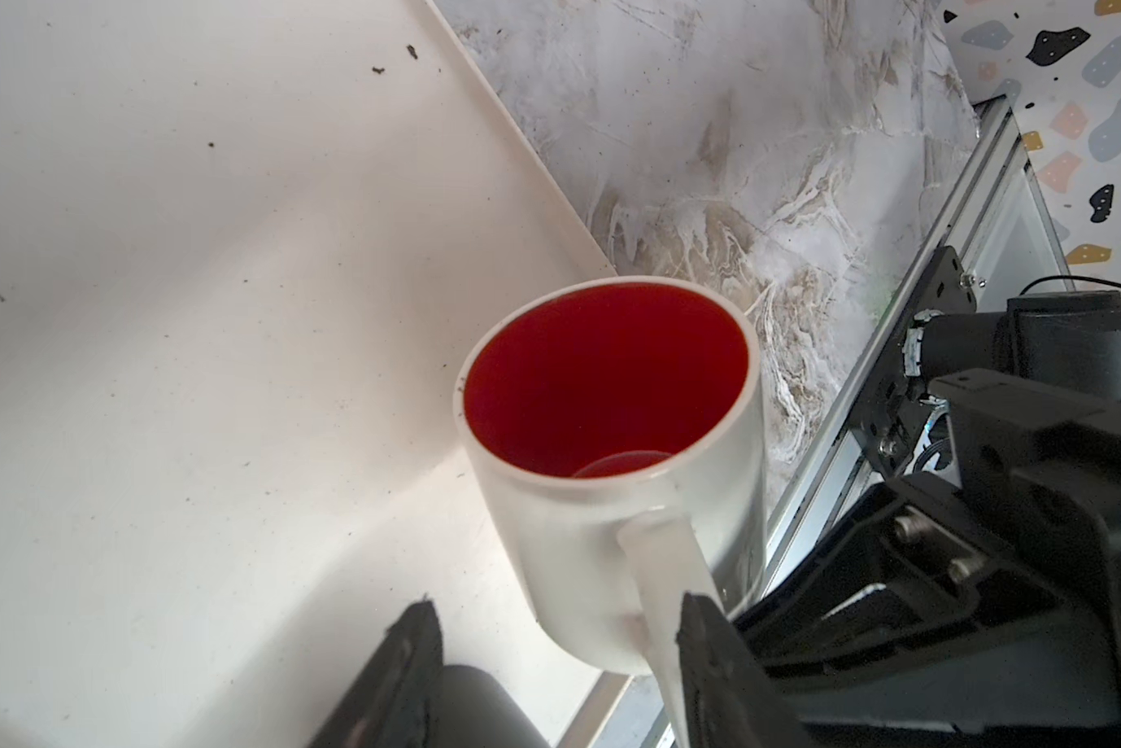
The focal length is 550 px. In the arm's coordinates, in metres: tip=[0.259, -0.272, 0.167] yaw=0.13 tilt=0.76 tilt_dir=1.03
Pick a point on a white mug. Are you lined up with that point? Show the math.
White mug: at (652, 535)
Where the gripper would land if it went straight down: (366, 490)
Offset right in the image ≈ 0.027 m
Offset up in the image ≈ 0.011 m, after correcting for the viewing angle (in raw pixels, the point is below the landing spot)
Image right, in the arm's axes = (cos(yaw), sin(yaw)) = (cos(0.13), sin(0.13)) = (0.992, 0.130)
Image up, in the arm's axes = (-sin(yaw), cos(yaw)) = (-0.130, 0.992)
Move = offset right × image right + offset up × image up = 0.027 × (0.992, 0.130) + 0.011 × (-0.130, 0.992) = (0.025, 0.014) m
Target = tip + move = (0.259, -0.272) + (0.025, 0.014) = (0.284, -0.258) m
Length of the move = √(0.025² + 0.014²) = 0.029 m
Lined up (within 0.02 m)? 0.029 ≥ 0.02, so no
